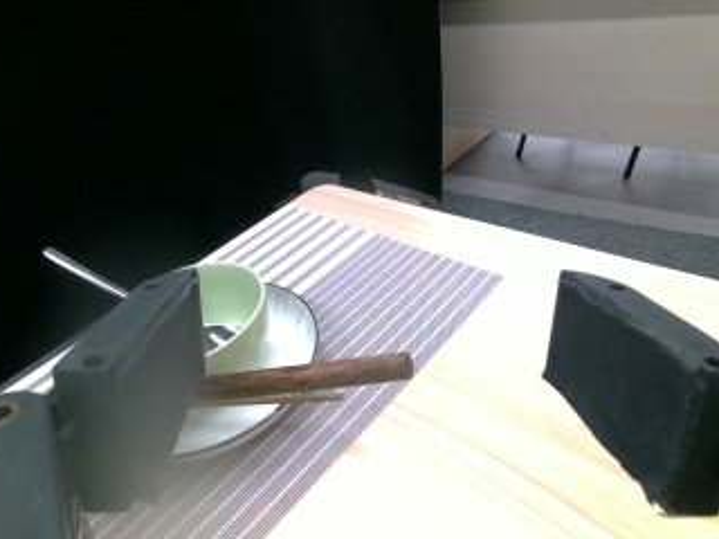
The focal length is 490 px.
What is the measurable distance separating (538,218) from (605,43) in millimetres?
546

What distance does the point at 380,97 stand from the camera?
150.1cm

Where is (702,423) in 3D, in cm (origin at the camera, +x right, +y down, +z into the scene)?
(4.3, 1.9, 6.3)

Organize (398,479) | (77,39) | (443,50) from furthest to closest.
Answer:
(443,50) → (77,39) → (398,479)

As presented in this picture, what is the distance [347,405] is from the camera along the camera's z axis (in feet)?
1.160

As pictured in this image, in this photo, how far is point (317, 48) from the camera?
59.84 inches

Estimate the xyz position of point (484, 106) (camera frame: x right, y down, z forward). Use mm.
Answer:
(419, -551, 1668)

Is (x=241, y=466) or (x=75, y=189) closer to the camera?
(x=241, y=466)

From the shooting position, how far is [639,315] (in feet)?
0.234

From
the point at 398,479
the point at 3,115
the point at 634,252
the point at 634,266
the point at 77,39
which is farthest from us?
the point at 634,252

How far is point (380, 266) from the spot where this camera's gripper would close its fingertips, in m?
0.369

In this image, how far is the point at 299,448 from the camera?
0.331m

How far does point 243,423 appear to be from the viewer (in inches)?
13.41

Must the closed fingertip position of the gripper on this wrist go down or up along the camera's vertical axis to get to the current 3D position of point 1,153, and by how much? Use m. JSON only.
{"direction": "up", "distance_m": 0.266}

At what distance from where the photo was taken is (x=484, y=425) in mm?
322

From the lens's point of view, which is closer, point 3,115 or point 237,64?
point 3,115

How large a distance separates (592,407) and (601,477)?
0.242 m

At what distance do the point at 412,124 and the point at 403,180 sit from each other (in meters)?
0.228

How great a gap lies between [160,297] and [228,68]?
1.556 metres

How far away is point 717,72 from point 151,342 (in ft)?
4.989

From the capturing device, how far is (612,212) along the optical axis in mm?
1599

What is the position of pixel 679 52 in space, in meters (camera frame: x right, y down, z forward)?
(0.783, -0.532, 1.229)

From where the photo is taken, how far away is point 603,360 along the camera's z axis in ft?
0.256

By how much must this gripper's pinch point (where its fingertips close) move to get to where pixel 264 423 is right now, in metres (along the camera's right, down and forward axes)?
(-0.066, 0.095, 0.205)

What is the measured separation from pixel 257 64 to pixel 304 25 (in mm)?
188

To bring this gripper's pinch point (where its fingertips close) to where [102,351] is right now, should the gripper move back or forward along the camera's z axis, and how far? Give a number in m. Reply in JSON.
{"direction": "back", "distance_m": 0.055}
